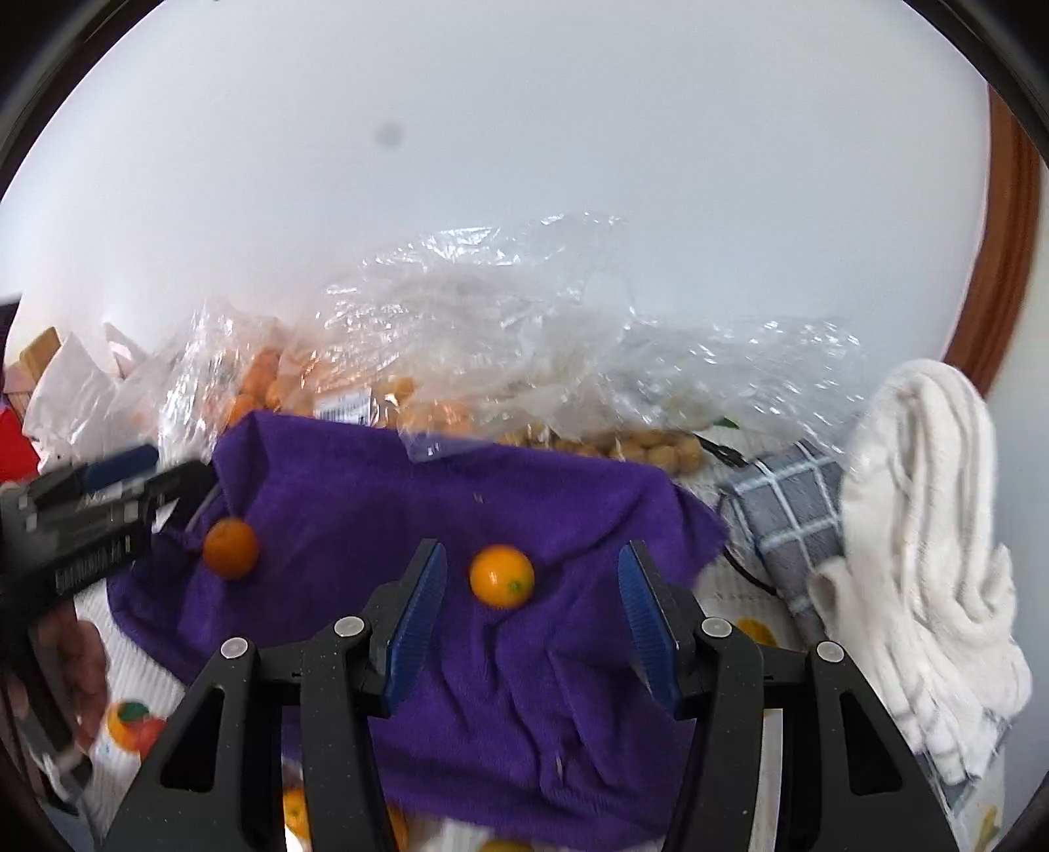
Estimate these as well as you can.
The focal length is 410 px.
the smoother orange at <500, 572> measured width (centimeters): 3.3
d(the grey checked cloth at <781, 498>, the purple towel at <530, 729>) (centimeters): 20.0
the smoother orange at <500, 572> depth value (centimeters): 19.5
